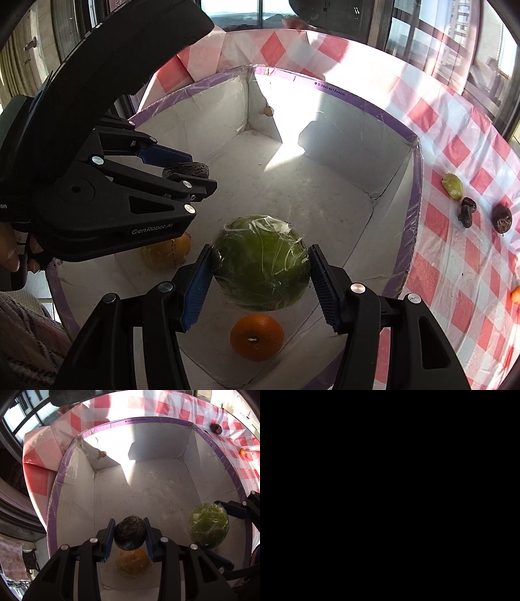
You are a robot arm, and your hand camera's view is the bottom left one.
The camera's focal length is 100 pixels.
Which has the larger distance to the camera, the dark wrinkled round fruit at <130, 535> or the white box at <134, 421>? white box
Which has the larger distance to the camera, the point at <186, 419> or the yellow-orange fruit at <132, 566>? point at <186, 419>
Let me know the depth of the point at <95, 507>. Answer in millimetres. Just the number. 213
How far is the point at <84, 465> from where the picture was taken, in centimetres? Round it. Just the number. 18
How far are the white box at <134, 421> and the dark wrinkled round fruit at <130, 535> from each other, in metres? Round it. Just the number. 0.19
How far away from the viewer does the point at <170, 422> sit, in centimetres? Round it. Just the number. 15
